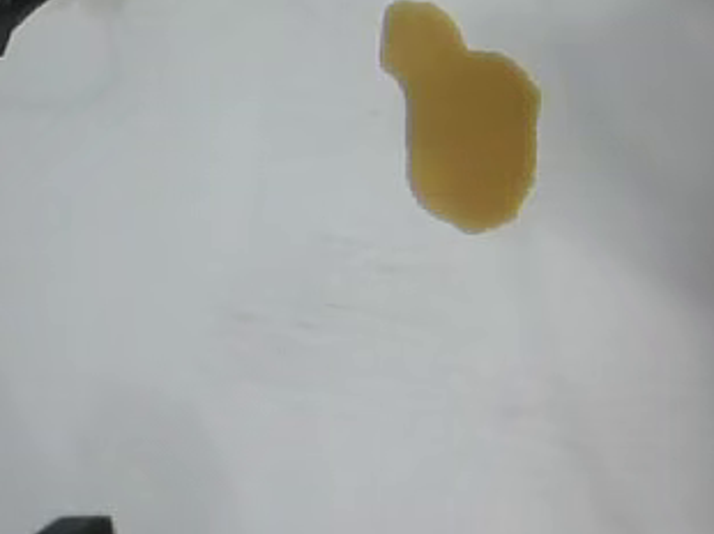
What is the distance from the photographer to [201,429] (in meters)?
0.480

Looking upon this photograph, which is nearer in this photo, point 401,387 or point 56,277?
point 401,387

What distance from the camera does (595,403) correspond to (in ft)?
1.108

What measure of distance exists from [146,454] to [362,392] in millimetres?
143

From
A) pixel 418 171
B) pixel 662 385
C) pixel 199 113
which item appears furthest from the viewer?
pixel 199 113

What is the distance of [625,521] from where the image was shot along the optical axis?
0.335 metres

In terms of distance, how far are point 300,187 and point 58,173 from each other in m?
0.157

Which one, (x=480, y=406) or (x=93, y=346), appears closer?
(x=480, y=406)

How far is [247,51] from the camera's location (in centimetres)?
42.8

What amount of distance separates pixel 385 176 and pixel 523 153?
5.7cm

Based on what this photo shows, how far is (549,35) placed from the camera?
334 millimetres

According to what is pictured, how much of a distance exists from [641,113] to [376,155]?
0.334ft

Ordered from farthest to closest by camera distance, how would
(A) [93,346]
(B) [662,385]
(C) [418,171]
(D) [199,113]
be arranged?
(A) [93,346] → (D) [199,113] → (C) [418,171] → (B) [662,385]

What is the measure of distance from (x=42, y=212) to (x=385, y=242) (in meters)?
0.214

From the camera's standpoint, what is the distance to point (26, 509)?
59.6 cm

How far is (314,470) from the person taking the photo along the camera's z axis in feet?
1.416

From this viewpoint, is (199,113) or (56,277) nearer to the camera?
(199,113)

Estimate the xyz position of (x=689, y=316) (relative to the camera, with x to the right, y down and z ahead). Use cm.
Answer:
(8.9, 1.3, 31.2)

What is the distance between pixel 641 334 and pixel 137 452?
267 millimetres

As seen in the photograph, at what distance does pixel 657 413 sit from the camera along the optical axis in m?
0.323

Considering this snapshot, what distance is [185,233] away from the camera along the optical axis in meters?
0.469

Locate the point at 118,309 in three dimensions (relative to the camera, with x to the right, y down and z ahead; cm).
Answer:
(-10.1, 1.8, 51.0)

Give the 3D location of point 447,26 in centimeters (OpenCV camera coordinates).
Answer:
(2.8, -7.3, 36.1)
